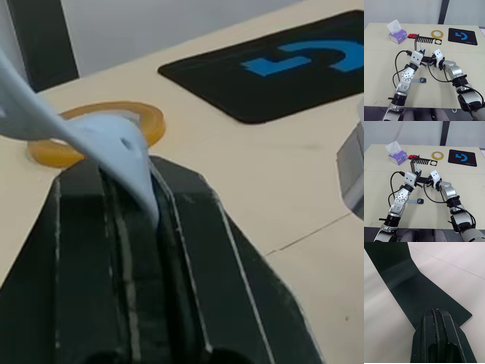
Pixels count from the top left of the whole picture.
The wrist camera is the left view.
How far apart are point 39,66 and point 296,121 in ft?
1.373

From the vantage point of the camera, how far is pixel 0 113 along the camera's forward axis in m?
0.069

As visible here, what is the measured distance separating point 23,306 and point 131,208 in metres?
0.019

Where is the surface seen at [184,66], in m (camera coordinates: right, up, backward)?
(0.001, 0.127, -0.617)

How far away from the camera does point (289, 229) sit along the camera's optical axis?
31.6 centimetres

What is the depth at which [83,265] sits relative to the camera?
0.207 feet

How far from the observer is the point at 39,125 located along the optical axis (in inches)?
2.66

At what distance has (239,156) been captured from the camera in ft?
1.336

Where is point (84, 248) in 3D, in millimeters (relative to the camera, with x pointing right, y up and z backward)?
(-11, -8, -65)

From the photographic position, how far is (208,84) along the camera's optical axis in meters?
0.545

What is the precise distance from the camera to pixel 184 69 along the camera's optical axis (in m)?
0.611

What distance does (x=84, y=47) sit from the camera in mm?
789

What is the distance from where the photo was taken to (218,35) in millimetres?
717

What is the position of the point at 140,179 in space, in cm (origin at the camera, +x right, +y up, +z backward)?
(-0.6, 0.0, -7.3)

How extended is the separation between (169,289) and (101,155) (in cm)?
1.9
